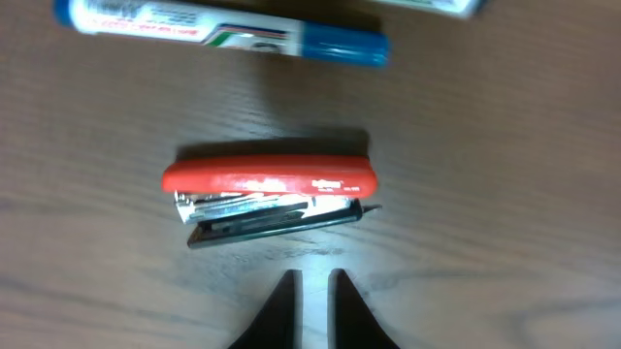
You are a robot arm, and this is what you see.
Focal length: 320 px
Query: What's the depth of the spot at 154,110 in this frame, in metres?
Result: 0.158m
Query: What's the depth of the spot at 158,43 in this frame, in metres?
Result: 0.147m
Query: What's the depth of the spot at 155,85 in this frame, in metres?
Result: 0.153m
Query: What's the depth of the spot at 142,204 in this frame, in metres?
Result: 0.175m
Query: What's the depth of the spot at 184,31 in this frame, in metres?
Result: 0.135m
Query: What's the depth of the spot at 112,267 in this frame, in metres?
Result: 0.189m
